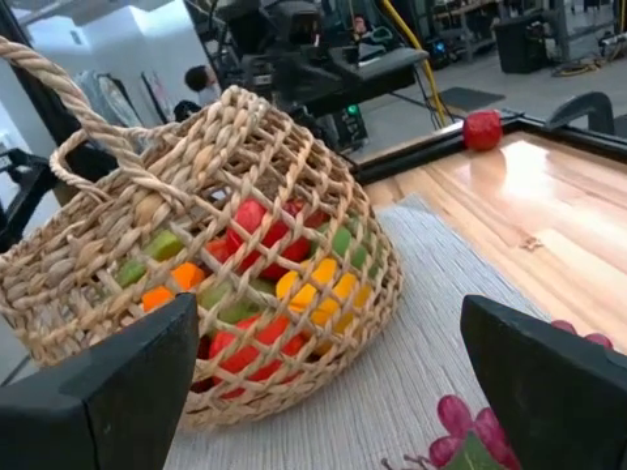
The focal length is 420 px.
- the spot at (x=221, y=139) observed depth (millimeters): 270
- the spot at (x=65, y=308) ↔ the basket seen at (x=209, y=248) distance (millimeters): 90
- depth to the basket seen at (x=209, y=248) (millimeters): 255
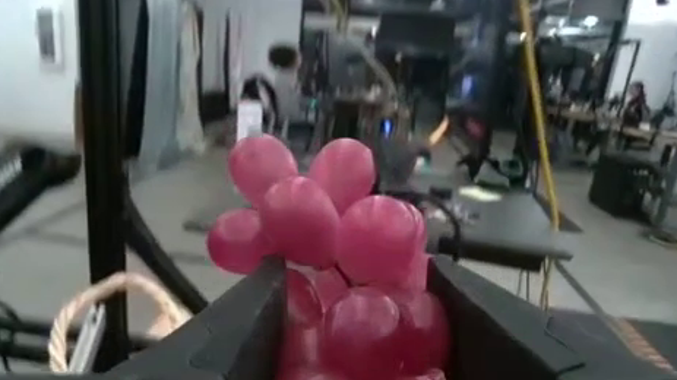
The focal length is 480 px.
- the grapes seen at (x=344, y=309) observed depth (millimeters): 98
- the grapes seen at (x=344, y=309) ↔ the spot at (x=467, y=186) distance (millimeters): 1211
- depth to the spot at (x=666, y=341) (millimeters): 2575
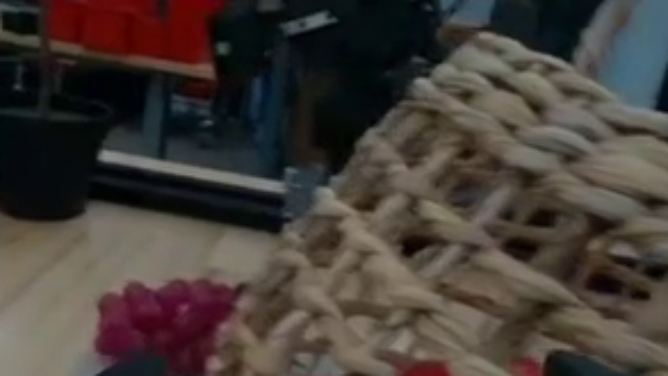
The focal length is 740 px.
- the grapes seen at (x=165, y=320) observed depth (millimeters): 441
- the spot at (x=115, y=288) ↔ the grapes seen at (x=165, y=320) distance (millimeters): 149
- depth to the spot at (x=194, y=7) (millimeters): 2429
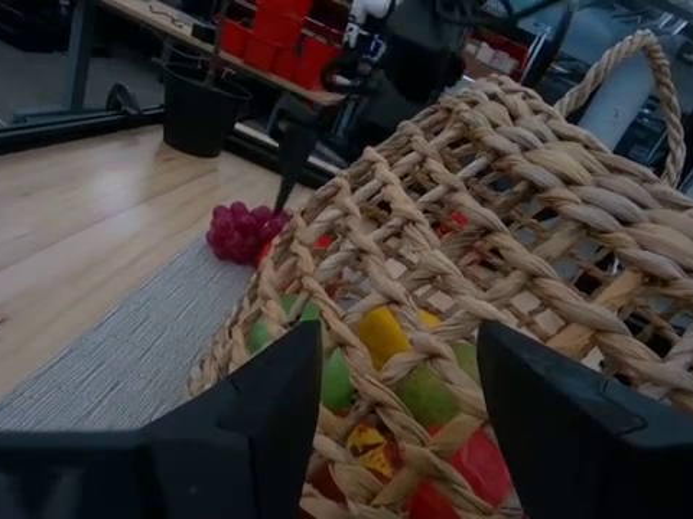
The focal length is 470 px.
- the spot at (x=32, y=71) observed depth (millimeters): 3593
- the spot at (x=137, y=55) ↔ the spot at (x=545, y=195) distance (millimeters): 5126
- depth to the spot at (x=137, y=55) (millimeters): 4458
